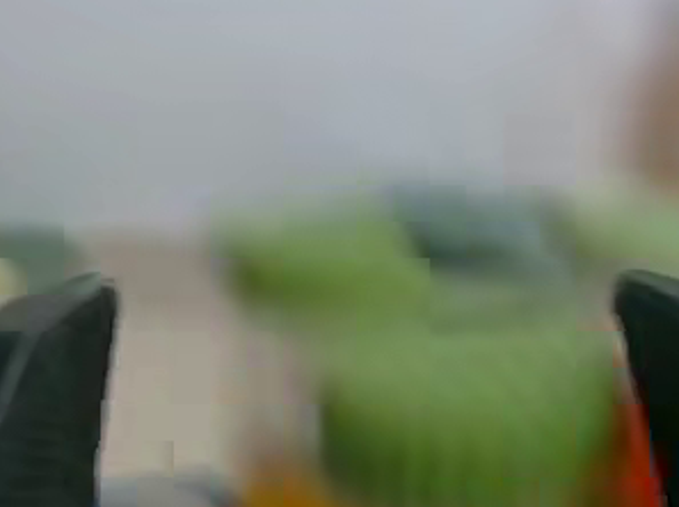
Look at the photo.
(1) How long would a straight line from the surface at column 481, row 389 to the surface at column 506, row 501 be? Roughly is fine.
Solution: That's roughly 0.01 metres.
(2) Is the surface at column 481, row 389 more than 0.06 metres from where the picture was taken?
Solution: yep
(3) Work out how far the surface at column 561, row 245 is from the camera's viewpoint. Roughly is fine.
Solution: Close to 0.18 metres.
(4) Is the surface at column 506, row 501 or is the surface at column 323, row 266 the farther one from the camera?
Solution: The surface at column 323, row 266, I'd say.
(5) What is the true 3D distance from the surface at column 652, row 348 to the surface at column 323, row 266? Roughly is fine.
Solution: My estimate is 0.06 metres.
